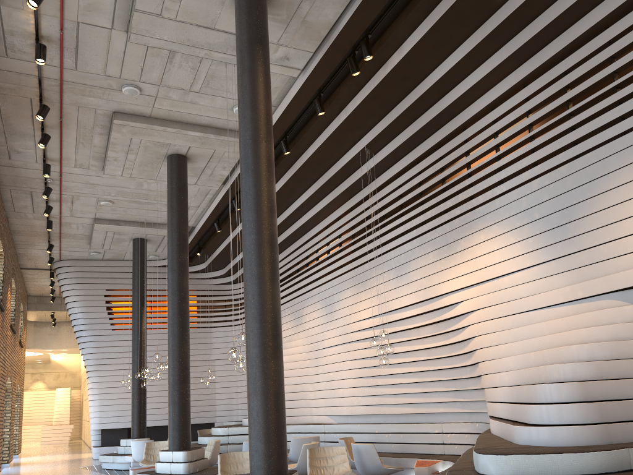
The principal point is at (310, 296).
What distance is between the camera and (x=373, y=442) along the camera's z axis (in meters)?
10.4

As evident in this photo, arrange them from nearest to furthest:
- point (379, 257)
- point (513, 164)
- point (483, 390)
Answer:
point (513, 164), point (483, 390), point (379, 257)

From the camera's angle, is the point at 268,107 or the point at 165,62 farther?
the point at 165,62

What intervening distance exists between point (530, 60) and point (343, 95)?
2739 millimetres

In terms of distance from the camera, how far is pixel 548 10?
6123 mm

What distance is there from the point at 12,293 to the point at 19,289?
1.32m

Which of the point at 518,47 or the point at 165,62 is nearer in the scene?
the point at 518,47

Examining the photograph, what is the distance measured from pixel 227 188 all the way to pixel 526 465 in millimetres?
9039

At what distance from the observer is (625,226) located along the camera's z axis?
18.4 ft

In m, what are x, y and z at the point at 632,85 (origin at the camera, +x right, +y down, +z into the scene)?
(3.30, -2.16, 5.58)

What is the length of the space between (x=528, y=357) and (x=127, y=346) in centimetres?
1382

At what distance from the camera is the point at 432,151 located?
8.76 m

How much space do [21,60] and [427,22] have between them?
5406 millimetres

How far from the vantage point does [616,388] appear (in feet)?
15.8

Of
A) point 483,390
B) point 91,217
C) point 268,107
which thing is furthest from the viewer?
point 91,217

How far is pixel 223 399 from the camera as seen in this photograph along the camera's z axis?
1735cm

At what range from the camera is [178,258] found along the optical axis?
9682mm

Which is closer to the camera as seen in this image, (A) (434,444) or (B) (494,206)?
(B) (494,206)

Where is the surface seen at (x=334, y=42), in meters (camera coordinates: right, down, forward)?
(0.32, -3.30, 7.09)

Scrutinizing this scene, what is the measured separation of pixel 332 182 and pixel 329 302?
2.62m

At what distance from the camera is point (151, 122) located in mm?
9001

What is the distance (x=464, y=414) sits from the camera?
29.8 ft

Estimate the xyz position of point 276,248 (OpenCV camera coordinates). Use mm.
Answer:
(-354, -493, 5651)
